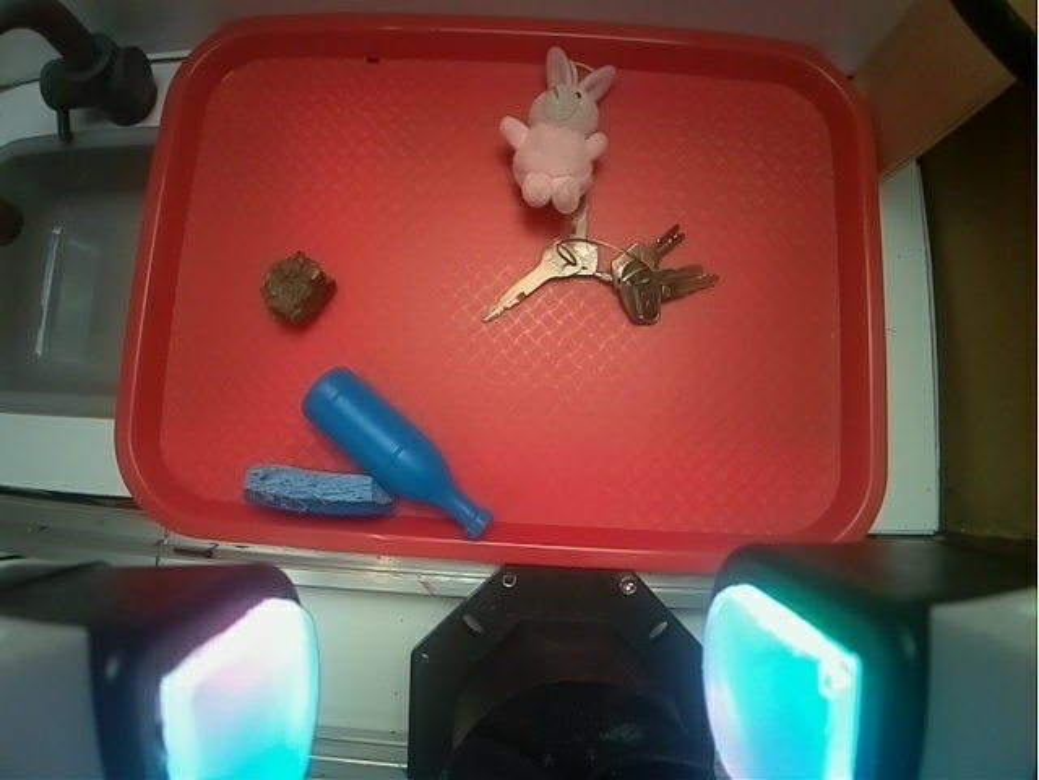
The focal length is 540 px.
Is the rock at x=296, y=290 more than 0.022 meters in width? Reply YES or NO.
YES

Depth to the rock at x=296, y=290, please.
Estimated at 28.0 centimeters.

